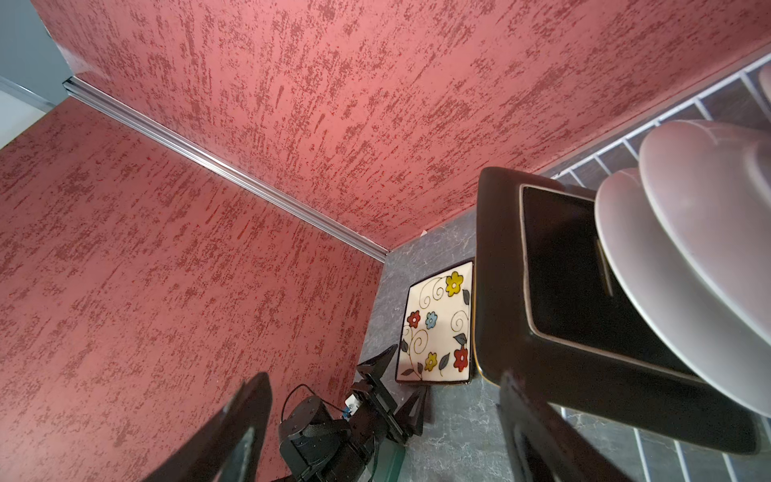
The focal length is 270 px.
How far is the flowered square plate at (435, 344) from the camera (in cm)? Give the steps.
Physical size: about 20.7 cm
Edge pixels: (432, 382), (436, 274)
Size in pixels = sqrt((436 - 432)^2 + (382 - 274)^2) = 108 px
Distance = focal length * physical size / size in pixels = 270 * 20.7 / 108 = 51.8 cm
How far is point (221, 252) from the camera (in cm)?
74.3
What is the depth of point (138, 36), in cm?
51.1
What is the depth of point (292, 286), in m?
0.809
